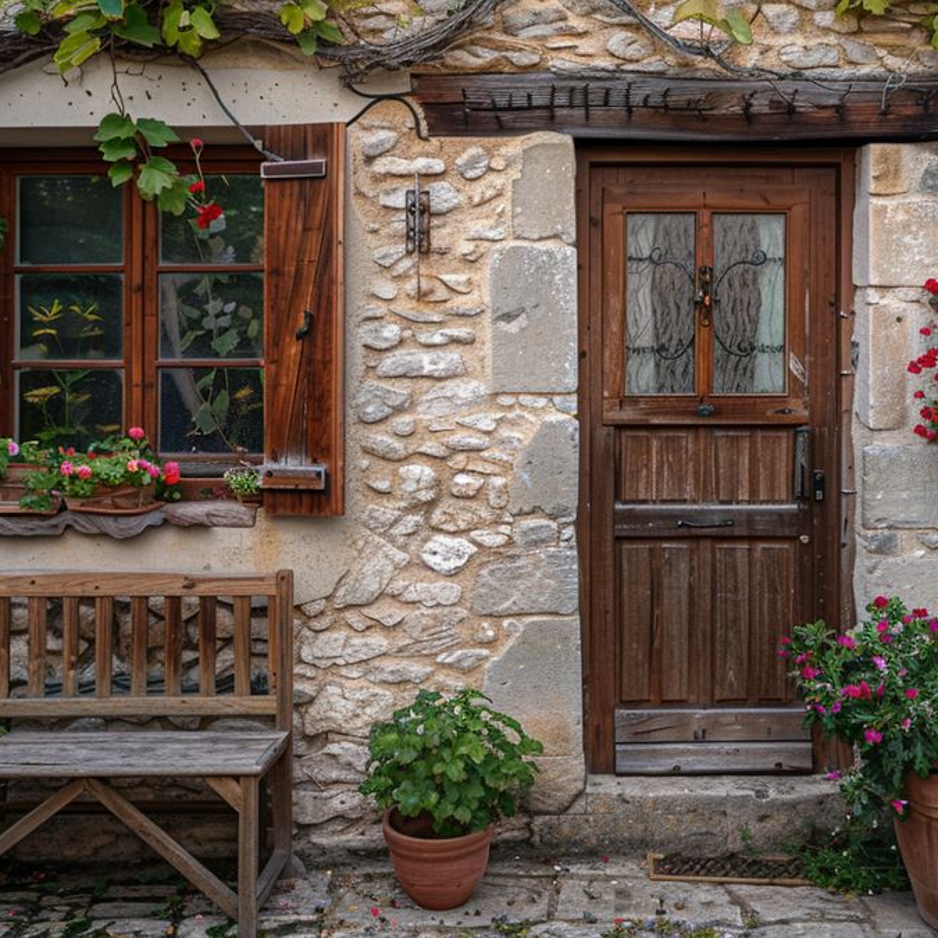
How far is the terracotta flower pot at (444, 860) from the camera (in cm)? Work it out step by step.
Opposite edges: (382, 834), (494, 834)
Real size ≈ 33.3 cm
Size in the image = 494 − 382 = 112 px
Focal length ≈ 1170 px
Depth = focal length × real size / size in the image = 1170 × 33.3 / 112 = 347.9 cm
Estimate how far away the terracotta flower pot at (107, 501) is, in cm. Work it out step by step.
Opposite edges: (66, 506), (156, 498)
Real size ≈ 29.4 cm
Size in the image = √((156 − 66)² + (506 − 498)²) = 90 px
Depth = focal length × real size / size in the image = 1170 × 29.4 / 90 = 382.2 cm
